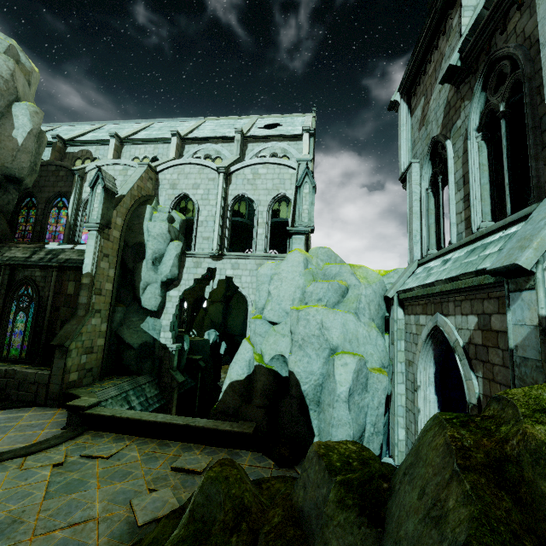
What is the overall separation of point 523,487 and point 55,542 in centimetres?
870

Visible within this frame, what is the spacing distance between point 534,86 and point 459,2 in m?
5.83

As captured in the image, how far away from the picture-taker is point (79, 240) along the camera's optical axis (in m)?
21.2

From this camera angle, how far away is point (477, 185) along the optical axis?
729cm

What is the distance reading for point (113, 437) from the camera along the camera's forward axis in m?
10.8

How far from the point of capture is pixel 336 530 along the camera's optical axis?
10.1 ft

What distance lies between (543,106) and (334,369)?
8.31m

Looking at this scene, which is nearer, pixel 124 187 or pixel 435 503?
pixel 435 503

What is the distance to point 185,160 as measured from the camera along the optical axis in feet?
68.4

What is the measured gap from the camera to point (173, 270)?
61.4 ft

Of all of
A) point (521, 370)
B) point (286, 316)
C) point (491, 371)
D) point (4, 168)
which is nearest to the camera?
point (521, 370)

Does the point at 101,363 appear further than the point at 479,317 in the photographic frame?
Yes

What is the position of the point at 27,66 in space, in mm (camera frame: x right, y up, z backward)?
(-18530, 15630, -20625)

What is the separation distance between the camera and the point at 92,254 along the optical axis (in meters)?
15.4

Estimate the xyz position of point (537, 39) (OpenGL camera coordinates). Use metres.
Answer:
(5.36, 4.74, -5.55)

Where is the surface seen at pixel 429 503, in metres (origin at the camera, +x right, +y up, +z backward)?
(1.36, -2.01, -2.38)

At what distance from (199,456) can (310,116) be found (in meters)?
30.2

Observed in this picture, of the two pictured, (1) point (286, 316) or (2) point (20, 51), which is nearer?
(1) point (286, 316)

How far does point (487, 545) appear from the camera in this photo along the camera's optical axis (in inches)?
68.7

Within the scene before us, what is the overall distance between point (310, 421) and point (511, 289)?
329 inches

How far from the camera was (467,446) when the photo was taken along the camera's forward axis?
254 cm

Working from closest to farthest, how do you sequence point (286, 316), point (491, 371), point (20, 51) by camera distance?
point (491, 371) → point (286, 316) → point (20, 51)

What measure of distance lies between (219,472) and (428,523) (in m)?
3.90
